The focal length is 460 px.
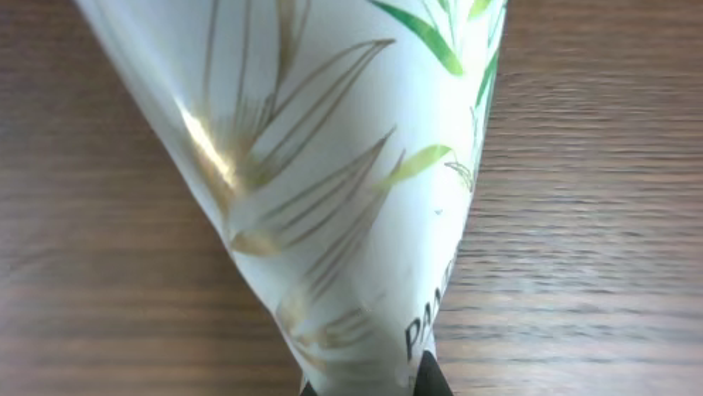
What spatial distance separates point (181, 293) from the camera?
5.01 inches

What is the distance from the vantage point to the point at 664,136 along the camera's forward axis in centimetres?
11.3

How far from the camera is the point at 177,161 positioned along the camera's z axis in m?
0.109

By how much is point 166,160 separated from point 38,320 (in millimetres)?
64

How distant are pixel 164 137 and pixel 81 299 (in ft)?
0.183

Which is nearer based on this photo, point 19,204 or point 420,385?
point 420,385

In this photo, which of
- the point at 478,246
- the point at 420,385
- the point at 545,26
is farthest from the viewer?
the point at 478,246

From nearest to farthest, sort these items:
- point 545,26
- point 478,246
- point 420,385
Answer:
1. point 420,385
2. point 545,26
3. point 478,246

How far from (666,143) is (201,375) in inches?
5.75

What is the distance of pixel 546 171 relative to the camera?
4.56 inches

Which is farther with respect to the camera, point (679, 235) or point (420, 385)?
point (679, 235)

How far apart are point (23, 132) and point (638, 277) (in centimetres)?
16.6

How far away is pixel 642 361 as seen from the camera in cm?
14.5

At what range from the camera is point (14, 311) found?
12.8 centimetres

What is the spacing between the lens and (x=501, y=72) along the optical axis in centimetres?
10.5

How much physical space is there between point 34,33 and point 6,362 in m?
0.097

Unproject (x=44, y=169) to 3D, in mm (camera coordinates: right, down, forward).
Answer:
(-73, -7, 111)

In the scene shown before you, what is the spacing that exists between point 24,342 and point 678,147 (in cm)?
18.6

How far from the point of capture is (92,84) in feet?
0.339

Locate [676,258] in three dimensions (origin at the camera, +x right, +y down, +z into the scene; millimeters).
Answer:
(95, 17, 128)

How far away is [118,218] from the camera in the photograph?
117 mm

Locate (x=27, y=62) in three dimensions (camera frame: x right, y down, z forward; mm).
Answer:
(-70, -29, 101)

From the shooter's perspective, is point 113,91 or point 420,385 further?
point 113,91
